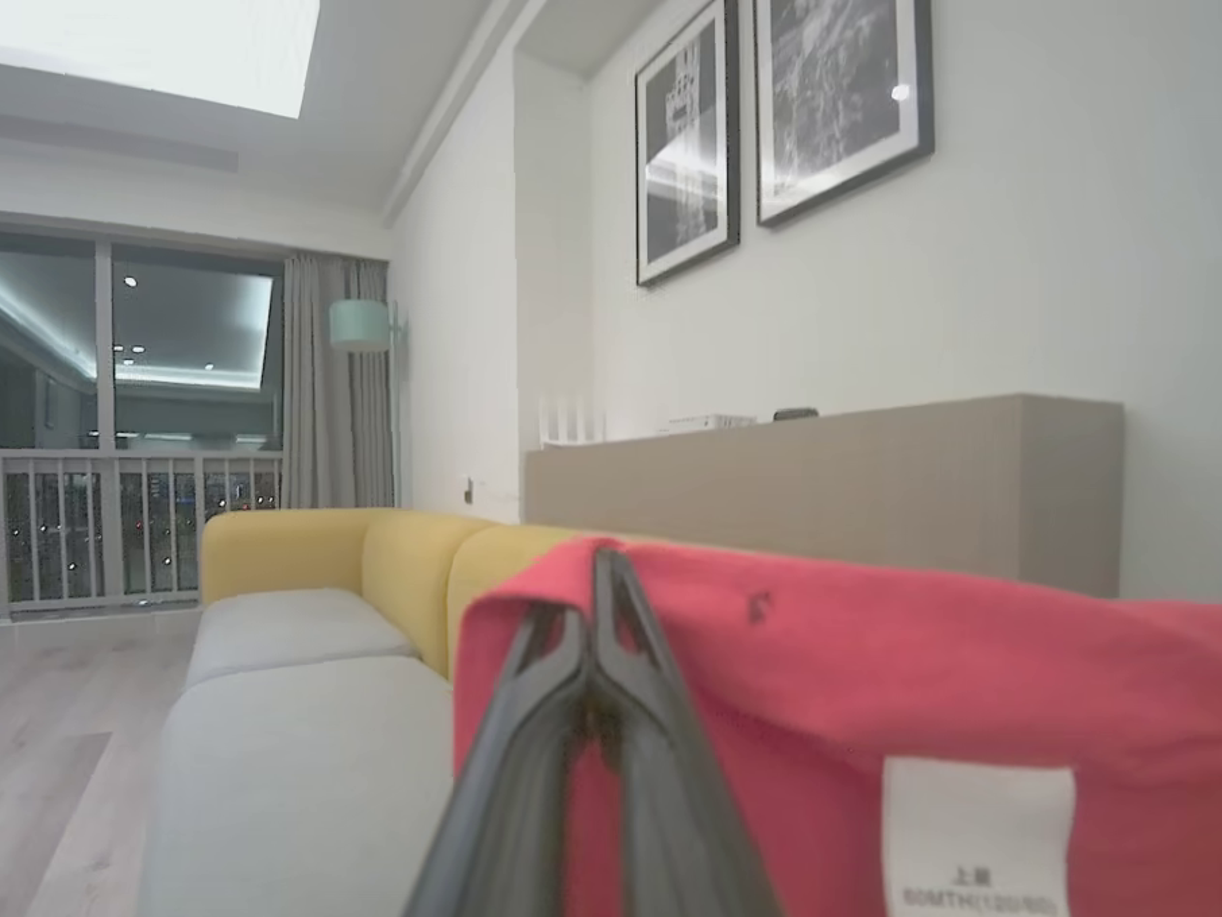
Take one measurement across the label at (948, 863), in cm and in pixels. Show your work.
Actual size ≈ 2.6 cm
Edges: (884, 863), (1066, 863)
Size in pixels = 1066 − 884 = 182 px
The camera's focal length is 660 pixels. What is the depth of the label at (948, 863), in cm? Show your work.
Depth = focal length × actual size / size in pixels = 660 × 2.6 / 182 = 9.4 cm
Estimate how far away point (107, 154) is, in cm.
314.8
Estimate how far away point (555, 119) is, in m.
2.130
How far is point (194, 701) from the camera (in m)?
1.312
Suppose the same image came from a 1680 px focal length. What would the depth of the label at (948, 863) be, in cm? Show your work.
Depth = focal length × actual size / size in pixels = 1680 × 2.6 / 182 = 24.0 cm
